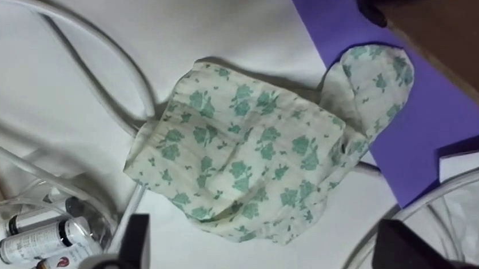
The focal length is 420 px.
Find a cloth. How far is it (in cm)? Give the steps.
Position in the image: (241, 153)
Endpoints: (196, 61), (346, 174)
Size in the image = √((346 - 196)² + (174 - 61)²) = 188 px
Actual size ≈ 15.9 cm
Depth = focal length × actual size / size in the image = 420 × 15.9 / 188 = 35.5 cm
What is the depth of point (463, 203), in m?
0.364
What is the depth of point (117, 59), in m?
0.361
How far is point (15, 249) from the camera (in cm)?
36.4
